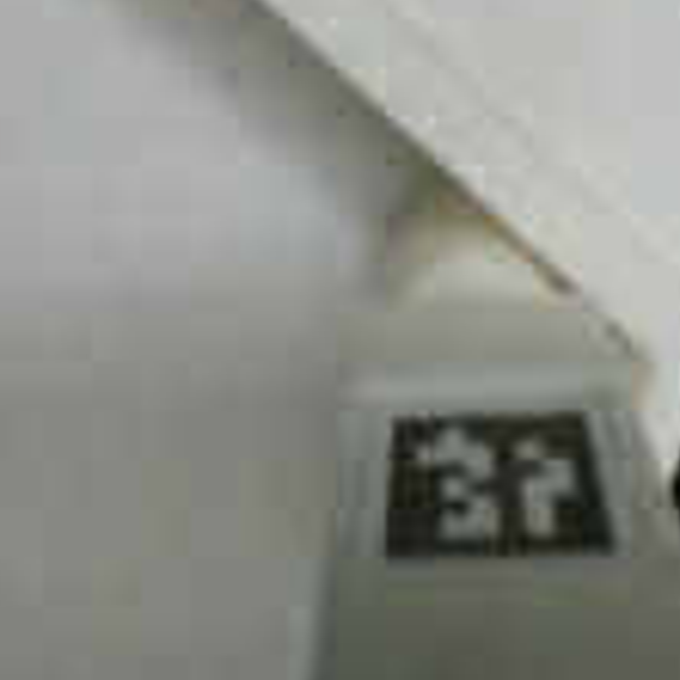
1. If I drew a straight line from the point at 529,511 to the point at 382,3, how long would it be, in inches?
Around 2.2 inches.
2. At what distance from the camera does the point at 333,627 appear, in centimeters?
The depth is 7.3 centimeters.
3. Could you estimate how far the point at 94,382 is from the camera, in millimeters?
Around 167 millimeters.
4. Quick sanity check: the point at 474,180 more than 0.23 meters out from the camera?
No
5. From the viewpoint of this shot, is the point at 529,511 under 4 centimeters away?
No
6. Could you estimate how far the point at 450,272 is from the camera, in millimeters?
Maybe 135 millimeters.
